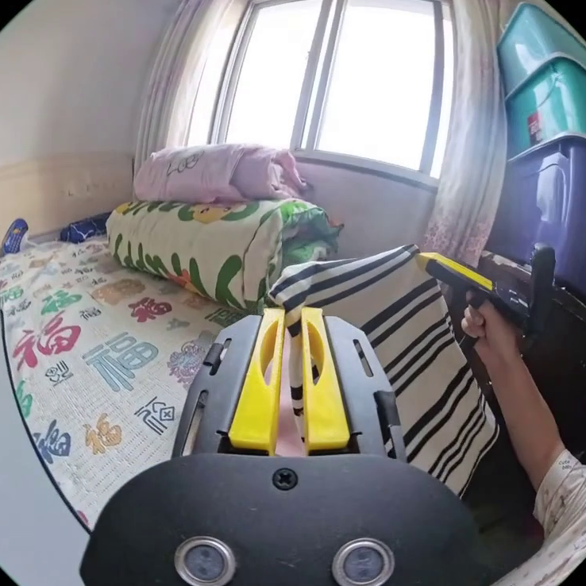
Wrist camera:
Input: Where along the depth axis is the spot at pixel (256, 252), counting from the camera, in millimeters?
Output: 694 mm
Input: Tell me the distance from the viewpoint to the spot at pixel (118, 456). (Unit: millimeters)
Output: 278 mm
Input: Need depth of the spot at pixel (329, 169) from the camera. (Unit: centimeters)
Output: 123.8 cm
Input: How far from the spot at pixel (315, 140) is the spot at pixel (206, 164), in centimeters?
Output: 103.5 cm
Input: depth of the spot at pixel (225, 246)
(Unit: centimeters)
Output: 72.1 cm
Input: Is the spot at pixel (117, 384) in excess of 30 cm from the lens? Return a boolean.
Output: true
